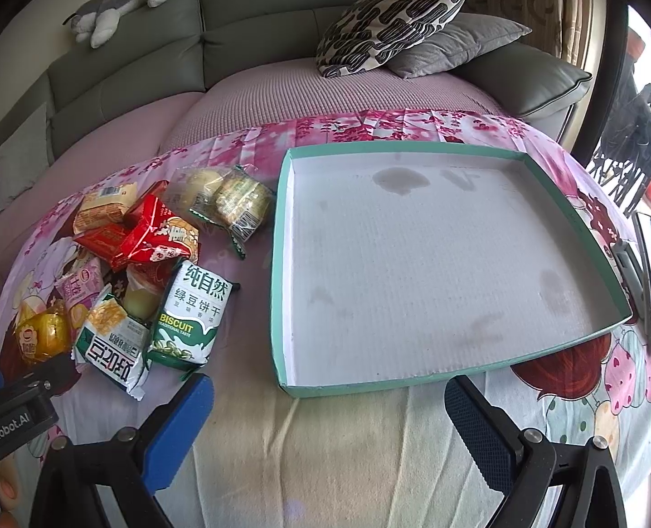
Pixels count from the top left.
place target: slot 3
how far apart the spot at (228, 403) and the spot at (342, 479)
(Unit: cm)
Just about 8.5 cm.
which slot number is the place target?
slot 3
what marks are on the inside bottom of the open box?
It has a few greyish stains or smudges on a whitish surface.
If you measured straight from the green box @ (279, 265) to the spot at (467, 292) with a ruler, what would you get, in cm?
About 14.0 cm.
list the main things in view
A pile of packaged snacks, a shallow open box, a patterned tablecloth, a sofa with cushions, part of a plush toy and black gripper jaws.
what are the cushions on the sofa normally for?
leaning on or resting against
